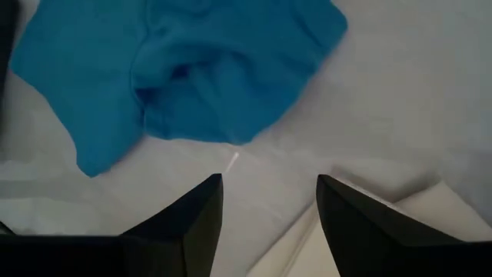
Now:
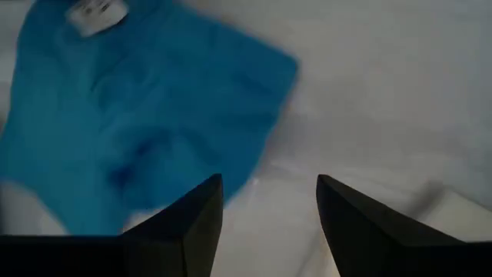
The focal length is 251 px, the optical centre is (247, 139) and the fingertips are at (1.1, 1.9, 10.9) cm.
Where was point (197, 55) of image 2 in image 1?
out of view
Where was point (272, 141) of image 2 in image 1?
[296, 106]
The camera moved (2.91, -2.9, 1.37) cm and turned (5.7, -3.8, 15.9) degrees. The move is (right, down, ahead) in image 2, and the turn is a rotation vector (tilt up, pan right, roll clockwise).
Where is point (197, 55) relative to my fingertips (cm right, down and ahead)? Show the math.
Same point in image 1: out of view, so can't triangulate
Depth ≈ 19.6 cm
Right of the camera = (x - centre x) * depth / focal length = (197 - 247) * 19.6 / 251 = -3.9 cm
Down from the camera = (y - centre y) * depth / focal length = (55 - 139) * 19.6 / 251 = -6.6 cm
From the fingertips = (right, down, depth) - fingertips = (-3.9, -6.6, 19.6) - (1.1, 1.9, 10.9) = (-5.0, -8.5, 8.7) cm
Between the fingers? no
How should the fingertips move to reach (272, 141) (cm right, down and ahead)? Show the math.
Same point in image 1: (296, 106)
Lens distortion: small
With the camera's turn undone = (296, 106) rotated by (-5.7, 3.8, -15.9) degrees = (305, 116)
Disparity in x = 305 - 272 = 33 px
Pixels from centre = 305 - 247 = 58 px
Depth = (focal length * move right - pixels from centre * move ahead) / disparity = (251 * 2.91 - 58 * 1.37) / 33 = (730.41 - 79.46) / 33 = 650.95 / 33 = 19.7 cm
Right of the camera = (x - centre x) * depth / focal length = (272 - 247) * 19.7 / 251 = 2.0 cm
Down from the camera = (y - centre y) * depth / focal length = (141 - 139) * 19.7 / 251 = 0.2 cm
From the fingertips = (right, down, depth) - fingertips = (2.0, 0.2, 19.7) - (1.1, 1.9, 10.9) = (0.9, -1.7, 8.8) cm
Between the fingers? no
